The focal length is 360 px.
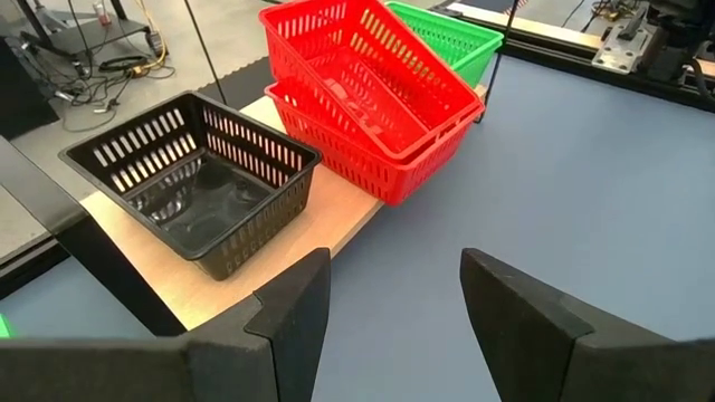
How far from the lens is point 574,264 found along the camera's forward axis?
0.31m

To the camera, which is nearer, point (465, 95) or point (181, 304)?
point (181, 304)

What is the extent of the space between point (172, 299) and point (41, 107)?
94.92 inches

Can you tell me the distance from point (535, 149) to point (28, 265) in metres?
0.51

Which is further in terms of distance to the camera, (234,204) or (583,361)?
(234,204)

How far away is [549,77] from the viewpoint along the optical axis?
0.54 meters

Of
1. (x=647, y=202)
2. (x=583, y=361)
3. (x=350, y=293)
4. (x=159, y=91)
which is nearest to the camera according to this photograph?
(x=583, y=361)

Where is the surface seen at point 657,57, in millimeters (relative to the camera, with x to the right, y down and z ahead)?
(410, -204, 494)

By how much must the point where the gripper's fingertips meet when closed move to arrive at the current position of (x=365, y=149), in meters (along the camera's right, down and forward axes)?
(-0.006, -0.059, 0.149)

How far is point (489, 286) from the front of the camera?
8.5 centimetres

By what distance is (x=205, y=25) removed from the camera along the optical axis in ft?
9.59

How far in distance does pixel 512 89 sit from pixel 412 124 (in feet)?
0.87

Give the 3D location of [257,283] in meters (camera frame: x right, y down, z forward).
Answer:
(-0.069, 0.053, 0.243)

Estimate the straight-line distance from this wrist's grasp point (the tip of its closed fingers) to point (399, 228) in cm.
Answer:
23.0

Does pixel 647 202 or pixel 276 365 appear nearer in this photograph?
pixel 276 365

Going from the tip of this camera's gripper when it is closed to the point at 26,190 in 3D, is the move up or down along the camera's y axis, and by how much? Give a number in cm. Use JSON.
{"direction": "up", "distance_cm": 2.3}

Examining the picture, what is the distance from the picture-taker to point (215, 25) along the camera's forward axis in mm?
2929

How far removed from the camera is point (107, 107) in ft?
6.84

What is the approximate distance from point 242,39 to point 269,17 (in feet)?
9.31

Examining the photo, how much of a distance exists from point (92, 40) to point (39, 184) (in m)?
3.11

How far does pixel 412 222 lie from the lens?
344mm

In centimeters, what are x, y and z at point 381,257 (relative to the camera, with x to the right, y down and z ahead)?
(1.8, 4.6, 31.6)

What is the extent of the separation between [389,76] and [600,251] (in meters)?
0.25

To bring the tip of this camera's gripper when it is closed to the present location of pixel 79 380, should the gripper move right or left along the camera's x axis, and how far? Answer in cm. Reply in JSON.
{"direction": "left", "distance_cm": 3.9}

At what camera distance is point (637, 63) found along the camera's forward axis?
1.720 ft

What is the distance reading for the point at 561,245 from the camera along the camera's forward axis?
326mm

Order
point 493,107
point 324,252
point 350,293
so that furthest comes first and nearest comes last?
point 493,107 > point 350,293 > point 324,252
